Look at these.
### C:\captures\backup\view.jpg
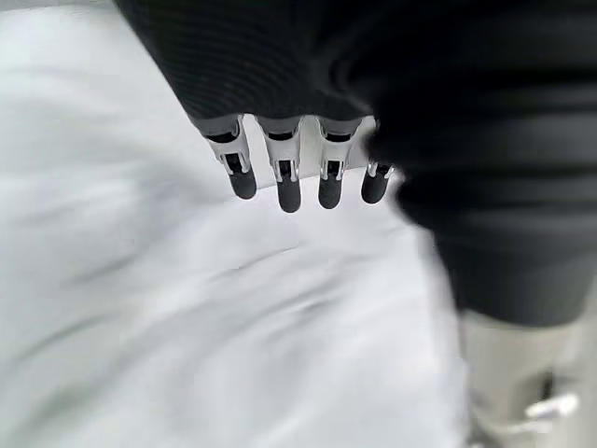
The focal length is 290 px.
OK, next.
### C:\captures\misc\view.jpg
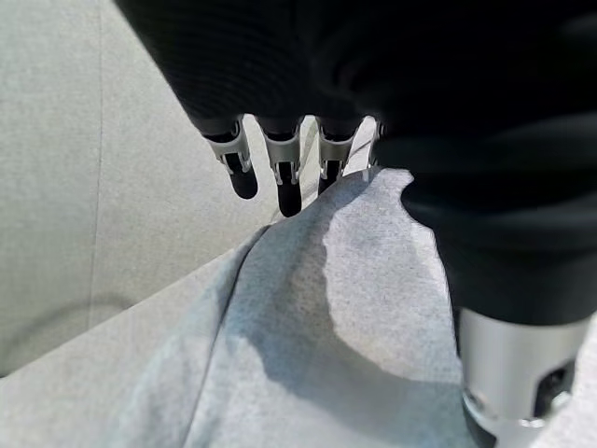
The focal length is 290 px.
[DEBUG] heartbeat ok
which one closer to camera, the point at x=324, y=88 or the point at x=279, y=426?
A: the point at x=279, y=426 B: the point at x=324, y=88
B: the point at x=324, y=88
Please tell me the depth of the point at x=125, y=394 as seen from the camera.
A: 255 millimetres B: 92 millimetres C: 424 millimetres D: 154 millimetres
B: 92 millimetres
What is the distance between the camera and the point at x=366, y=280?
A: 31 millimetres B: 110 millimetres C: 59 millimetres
B: 110 millimetres
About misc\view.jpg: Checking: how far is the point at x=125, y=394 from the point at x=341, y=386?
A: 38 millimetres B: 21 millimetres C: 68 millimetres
C: 68 millimetres
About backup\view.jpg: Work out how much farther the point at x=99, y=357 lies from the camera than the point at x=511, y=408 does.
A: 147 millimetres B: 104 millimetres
A: 147 millimetres
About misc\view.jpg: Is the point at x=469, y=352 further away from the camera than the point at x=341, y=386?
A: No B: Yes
A: No
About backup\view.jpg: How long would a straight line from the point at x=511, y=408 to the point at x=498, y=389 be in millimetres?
16 millimetres
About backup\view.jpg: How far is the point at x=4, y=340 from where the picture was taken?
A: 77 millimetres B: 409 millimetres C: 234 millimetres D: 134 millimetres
C: 234 millimetres
